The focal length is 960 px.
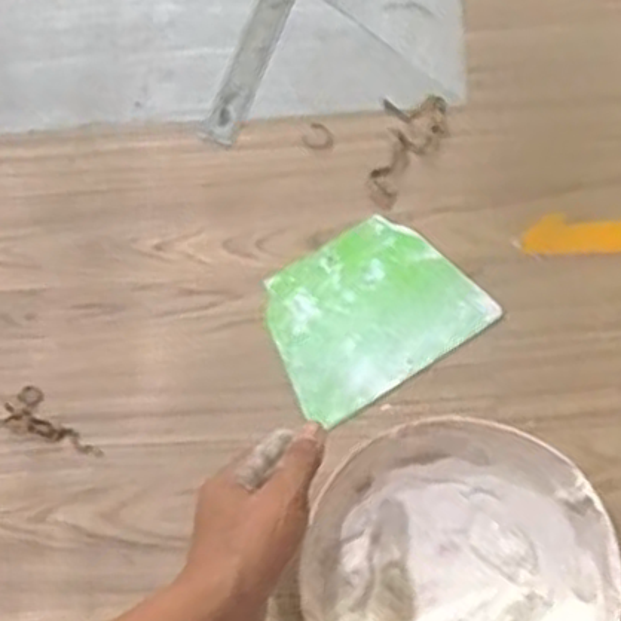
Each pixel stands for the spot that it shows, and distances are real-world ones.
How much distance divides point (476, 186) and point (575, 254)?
99mm

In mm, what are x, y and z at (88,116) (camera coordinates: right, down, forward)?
(-187, -164, 838)

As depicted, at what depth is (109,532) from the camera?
70.5cm

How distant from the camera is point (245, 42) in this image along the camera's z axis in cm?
85.5

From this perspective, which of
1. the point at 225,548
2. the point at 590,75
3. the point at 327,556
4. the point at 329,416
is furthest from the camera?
the point at 590,75

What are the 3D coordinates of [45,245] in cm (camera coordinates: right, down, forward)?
(-21.5, -5.2, 80.0)

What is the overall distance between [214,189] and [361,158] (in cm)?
12.4

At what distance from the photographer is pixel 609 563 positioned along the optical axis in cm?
60.5

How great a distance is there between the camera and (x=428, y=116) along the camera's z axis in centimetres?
80.9

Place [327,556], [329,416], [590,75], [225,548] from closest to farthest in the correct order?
[225,548]
[327,556]
[329,416]
[590,75]

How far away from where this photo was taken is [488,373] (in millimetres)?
725

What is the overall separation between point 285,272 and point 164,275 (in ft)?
0.322

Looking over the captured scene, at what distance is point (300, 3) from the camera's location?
0.869 m

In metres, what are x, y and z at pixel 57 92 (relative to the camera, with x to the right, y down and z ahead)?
(-0.220, -0.189, 0.866)

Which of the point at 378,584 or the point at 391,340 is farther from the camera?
the point at 391,340

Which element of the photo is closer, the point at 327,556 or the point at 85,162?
the point at 327,556

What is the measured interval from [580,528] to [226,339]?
30.1 centimetres

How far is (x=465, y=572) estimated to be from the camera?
65.9cm

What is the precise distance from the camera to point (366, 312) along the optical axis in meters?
0.749

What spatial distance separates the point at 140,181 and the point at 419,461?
0.328 meters

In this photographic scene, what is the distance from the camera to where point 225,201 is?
799 mm

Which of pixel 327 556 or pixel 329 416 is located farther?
pixel 329 416

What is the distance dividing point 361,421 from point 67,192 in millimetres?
316
